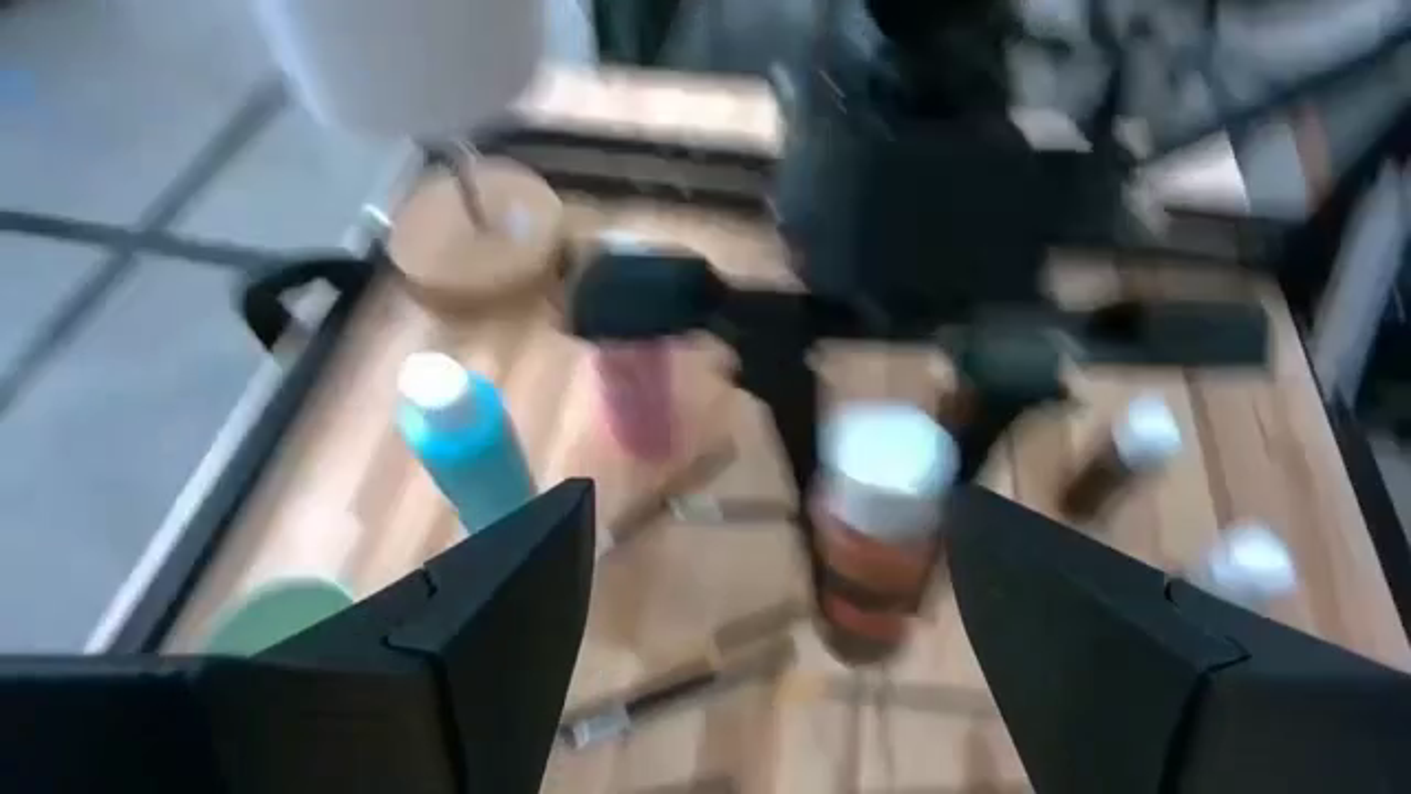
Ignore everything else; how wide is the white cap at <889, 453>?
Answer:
about 0.031 metres
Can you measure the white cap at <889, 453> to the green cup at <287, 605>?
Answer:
about 0.309 metres
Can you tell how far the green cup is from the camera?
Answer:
about 0.339 metres
